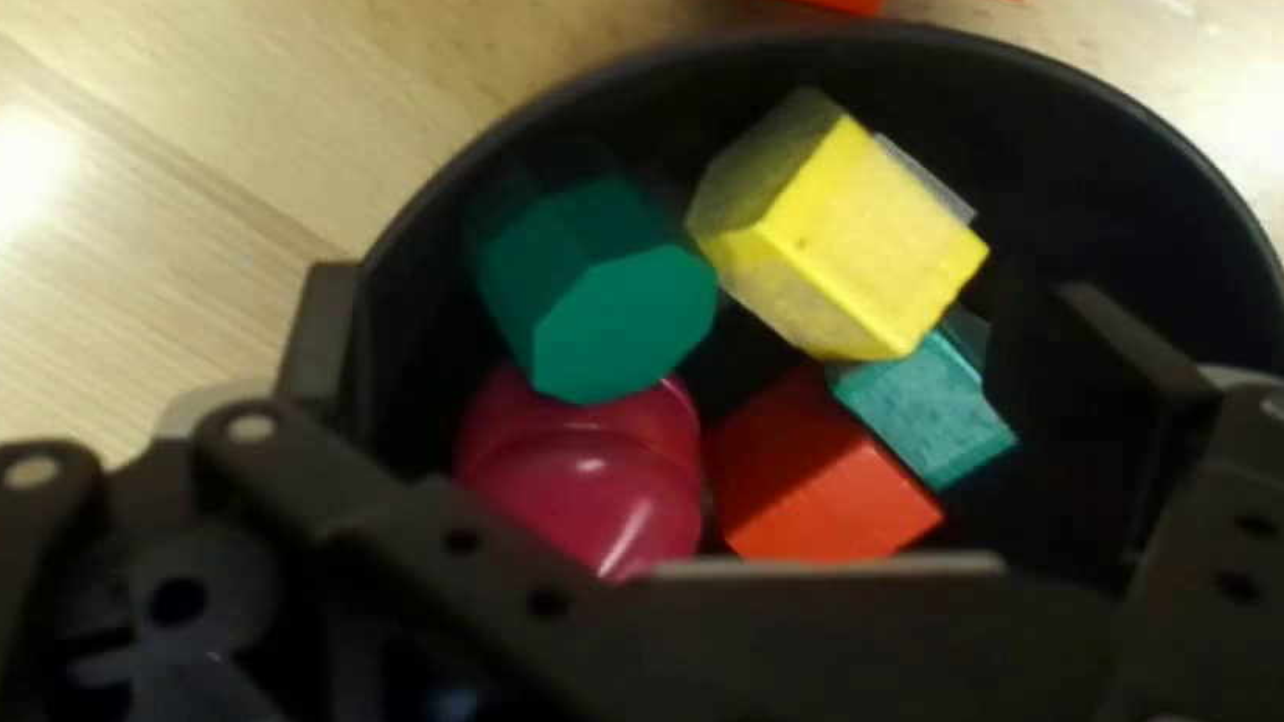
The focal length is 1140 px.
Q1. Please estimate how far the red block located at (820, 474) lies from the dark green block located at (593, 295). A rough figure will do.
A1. About 0.07 m

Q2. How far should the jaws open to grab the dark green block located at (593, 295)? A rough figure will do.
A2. About 0.04 m

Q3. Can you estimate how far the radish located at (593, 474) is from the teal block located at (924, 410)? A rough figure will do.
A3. About 0.07 m

